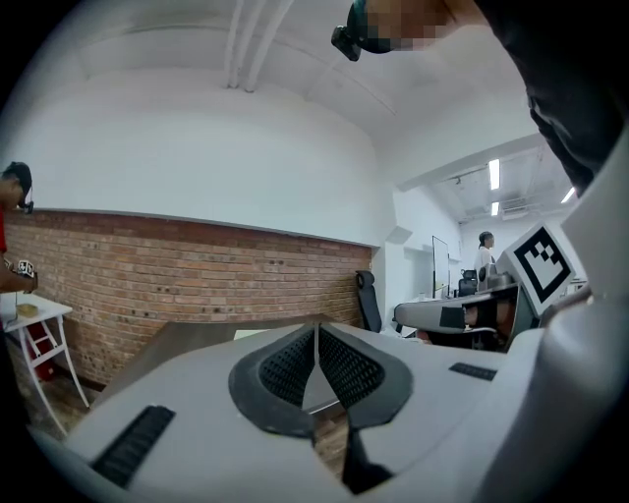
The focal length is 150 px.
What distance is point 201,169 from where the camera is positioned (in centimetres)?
77.6

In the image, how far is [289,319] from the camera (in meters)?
1.077

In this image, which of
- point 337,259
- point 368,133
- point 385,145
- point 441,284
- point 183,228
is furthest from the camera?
point 441,284

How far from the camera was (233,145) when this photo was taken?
89.0 centimetres

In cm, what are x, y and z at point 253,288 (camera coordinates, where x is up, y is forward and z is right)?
(-27.9, 101.3, -45.3)

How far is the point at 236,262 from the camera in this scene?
38.45 inches

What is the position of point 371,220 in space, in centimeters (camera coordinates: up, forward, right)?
(32.3, 154.3, 61.7)

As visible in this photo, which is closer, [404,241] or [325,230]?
[325,230]

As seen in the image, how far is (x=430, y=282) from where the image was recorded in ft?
7.610

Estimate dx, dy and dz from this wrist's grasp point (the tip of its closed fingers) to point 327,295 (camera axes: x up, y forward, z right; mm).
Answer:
(-364, 1218, 105)

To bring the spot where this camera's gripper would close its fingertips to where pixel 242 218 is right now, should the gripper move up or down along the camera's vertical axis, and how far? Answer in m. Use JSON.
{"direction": "up", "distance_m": 0.260}

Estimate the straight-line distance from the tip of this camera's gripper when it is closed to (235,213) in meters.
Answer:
0.978

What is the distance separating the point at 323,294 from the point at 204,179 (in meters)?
1.289

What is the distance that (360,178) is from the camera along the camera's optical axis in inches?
60.75

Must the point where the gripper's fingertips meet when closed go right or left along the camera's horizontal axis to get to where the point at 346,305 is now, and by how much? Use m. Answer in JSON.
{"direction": "right", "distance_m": 0.303}

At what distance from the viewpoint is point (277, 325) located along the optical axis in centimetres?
95.0

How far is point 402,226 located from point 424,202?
5.606ft

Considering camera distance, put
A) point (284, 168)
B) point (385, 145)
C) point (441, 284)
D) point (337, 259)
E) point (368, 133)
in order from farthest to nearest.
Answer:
point (441, 284), point (368, 133), point (385, 145), point (337, 259), point (284, 168)

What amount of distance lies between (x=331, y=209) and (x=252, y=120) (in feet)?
3.499

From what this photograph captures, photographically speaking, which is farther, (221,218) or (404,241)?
(404,241)

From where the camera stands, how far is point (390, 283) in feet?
4.943

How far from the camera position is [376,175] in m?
1.740

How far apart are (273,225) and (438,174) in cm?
174.8

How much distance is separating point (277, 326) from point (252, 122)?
5.373ft

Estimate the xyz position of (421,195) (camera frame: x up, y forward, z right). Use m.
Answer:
(1.066, 2.462, 2.077)

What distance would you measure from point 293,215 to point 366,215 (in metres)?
0.822
